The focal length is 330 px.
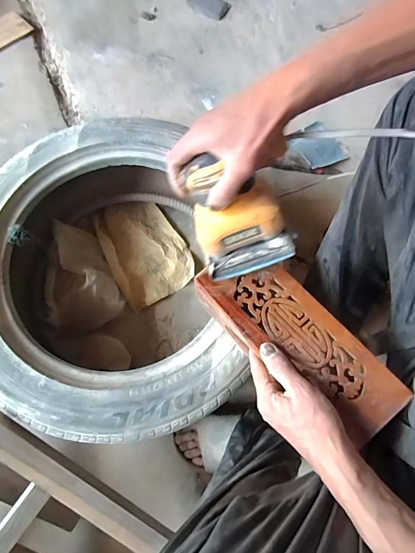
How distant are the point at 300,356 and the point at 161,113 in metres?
0.790

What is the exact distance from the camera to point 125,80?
3.183 feet

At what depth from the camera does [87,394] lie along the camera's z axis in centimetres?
48.9

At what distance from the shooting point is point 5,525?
17.89 inches

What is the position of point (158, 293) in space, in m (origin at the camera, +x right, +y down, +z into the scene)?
(-0.113, 0.039, 0.743)

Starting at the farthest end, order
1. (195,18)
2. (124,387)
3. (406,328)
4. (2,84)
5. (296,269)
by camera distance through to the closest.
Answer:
(195,18) > (2,84) > (296,269) > (124,387) > (406,328)

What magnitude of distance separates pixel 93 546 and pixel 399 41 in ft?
2.798

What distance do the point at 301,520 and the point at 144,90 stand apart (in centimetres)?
104.4

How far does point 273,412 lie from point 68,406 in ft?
0.997

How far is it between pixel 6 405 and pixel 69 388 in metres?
0.104

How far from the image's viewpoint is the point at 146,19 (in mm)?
1021

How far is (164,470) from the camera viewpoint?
2.108ft

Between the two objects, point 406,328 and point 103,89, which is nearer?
point 406,328

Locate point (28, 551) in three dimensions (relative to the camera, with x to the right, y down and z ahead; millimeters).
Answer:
(-294, 451, 527)

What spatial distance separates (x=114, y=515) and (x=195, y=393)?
9.02 inches

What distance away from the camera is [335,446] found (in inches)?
12.82

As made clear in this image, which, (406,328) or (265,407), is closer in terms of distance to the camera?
(265,407)

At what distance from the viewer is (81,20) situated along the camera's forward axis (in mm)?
999

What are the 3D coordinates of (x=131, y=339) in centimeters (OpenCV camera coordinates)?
(-16.8, 13.8, 71.7)

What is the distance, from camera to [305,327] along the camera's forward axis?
405 millimetres

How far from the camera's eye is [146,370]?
52.4cm

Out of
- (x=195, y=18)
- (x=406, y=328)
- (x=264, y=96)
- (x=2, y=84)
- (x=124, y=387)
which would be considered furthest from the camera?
(x=195, y=18)

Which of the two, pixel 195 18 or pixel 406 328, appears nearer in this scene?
pixel 406 328
